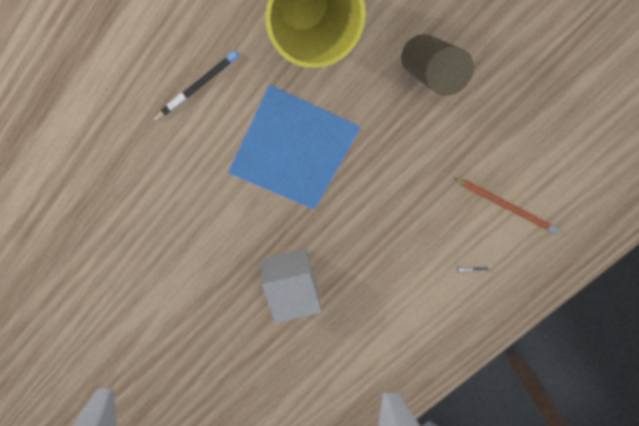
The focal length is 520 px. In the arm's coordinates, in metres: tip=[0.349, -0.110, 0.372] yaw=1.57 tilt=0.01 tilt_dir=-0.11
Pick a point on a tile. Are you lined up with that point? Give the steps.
Tile: pixel (293, 147)
Spot straight below the gripper: (255, 85)
Error right in the picture ≈ 0.038 m
Error up in the picture ≈ -0.060 m
Picture right, in the arm's axes = (cos(yaw), sin(yaw)) = (cos(1.57), sin(1.57)) = (0.001, 1.000)
Picture up, in the arm's axes = (-sin(yaw), cos(yaw)) = (-1.000, 0.001)
Move = error right × picture right + error up × picture up = 0.038 × (0.001, 1.000) + (-0.060) × (-1.000, 0.001) = (0.060, 0.038) m
New position = tip + move = (0.349, -0.110) + (0.060, 0.038) = (0.409, -0.072) m
Distance to move = √(0.060² + 0.038²) = 0.071 m
Lined up (within 0.02 m)? 0.071 ≥ 0.02, so no
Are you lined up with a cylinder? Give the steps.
Cylinder: pixel (437, 63)
Spot straight below the gripper: (255, 85)
Error right in the picture ≈ 0.141 m
Error up in the picture ≈ 0.037 m
Picture right, in the arm's axes = (cos(yaw), sin(yaw)) = (cos(1.57), sin(1.57)) = (0.001, 1.000)
Picture up, in the arm's axes = (-sin(yaw), cos(yaw)) = (-1.000, 0.001)
Move = error right × picture right + error up × picture up = 0.141 × (0.001, 1.000) + 0.037 × (-1.000, 0.001) = (-0.037, 0.141) m
New position = tip + move = (0.349, -0.110) + (-0.037, 0.141) = (0.312, 0.031) m
Distance to move = √((-0.037)² + 0.141²) = 0.146 m
Lined up (within 0.02 m)? 0.146 ≥ 0.02, so no
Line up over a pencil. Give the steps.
Pencil: pixel (198, 84)
Spot straight below the gripper: (255, 85)
Error right in the picture ≈ -0.052 m
Error up in the picture ≈ 0.001 m
Picture right, in the arm's axes = (cos(yaw), sin(yaw)) = (cos(1.57), sin(1.57)) = (0.001, 1.000)
Picture up, in the arm's axes = (-sin(yaw), cos(yaw)) = (-1.000, 0.001)
Move = error right × picture right + error up × picture up = -0.052 × (0.001, 1.000) + 0.001 × (-1.000, 0.001) = (-0.001, -0.052) m
New position = tip + move = (0.349, -0.110) + (-0.001, -0.052) = (0.348, -0.162) m
Distance to move = √((-0.001)² + (-0.052)²) = 0.052 m
Lined up already (within 0.02 m)? 0.052 ≥ 0.02, so no
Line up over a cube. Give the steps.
Cube: pixel (290, 286)
Spot straight below the gripper: (255, 85)
Error right in the picture ≈ 0.039 m
Error up in the picture ≈ -0.189 m
Picture right, in the arm's axes = (cos(yaw), sin(yaw)) = (cos(1.57), sin(1.57)) = (0.001, 1.000)
Picture up, in the arm's axes = (-sin(yaw), cos(yaw)) = (-1.000, 0.001)
Move = error right × picture right + error up × picture up = 0.039 × (0.001, 1.000) + (-0.189) × (-1.000, 0.001) = (0.189, 0.039) m
New position = tip + move = (0.349, -0.110) + (0.189, 0.039) = (0.538, -0.071) m
Distance to move = √(0.189² + 0.039²) = 0.193 m
Lined up already (within 0.02 m)? 0.193 ≥ 0.02, so no
